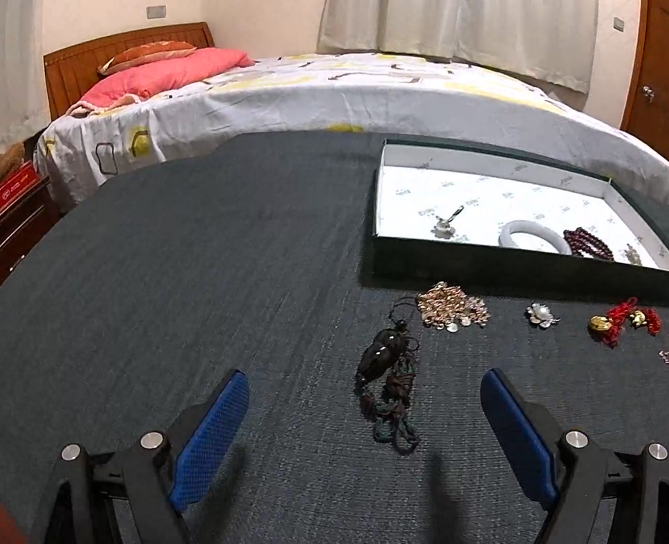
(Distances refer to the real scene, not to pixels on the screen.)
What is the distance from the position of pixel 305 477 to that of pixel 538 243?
263 mm

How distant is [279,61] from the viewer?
137.6 centimetres

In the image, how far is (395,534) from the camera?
0.101m

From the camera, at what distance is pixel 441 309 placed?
0.194m

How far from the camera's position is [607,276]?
18.3 cm

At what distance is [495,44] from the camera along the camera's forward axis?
131.2 cm

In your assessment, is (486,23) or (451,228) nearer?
(451,228)

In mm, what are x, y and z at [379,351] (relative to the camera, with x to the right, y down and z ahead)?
(23, 42, 164)

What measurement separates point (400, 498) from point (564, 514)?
0.311 ft

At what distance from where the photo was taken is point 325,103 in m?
0.576

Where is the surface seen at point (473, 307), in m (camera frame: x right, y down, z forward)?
(0.089, 0.022, 0.194)

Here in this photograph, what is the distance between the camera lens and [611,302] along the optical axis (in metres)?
0.191

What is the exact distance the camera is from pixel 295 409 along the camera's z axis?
152 millimetres

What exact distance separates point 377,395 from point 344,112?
56.0 cm

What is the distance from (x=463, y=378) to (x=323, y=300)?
10.0 cm

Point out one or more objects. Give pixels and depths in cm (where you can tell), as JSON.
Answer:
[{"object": "bed", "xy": [366, 92], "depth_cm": 55.1}, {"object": "table", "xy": [183, 264], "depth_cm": 24.6}, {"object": "brown cord", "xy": [398, 386]}, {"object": "small pearl brooch", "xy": [542, 315], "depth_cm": 18.2}]

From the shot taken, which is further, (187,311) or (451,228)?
(451,228)

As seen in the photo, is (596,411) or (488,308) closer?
(596,411)
